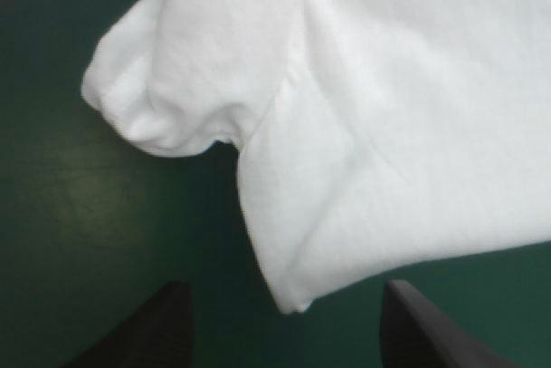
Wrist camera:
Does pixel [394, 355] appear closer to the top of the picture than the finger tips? no
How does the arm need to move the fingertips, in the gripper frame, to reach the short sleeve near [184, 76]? left by 31 millimeters; up by 58 millimeters; forward by 34 millimeters
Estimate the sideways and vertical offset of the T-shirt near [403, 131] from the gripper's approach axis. right by 40 millimeters; up by 37 millimeters
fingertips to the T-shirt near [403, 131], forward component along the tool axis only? 53 millimeters
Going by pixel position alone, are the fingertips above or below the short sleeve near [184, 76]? below
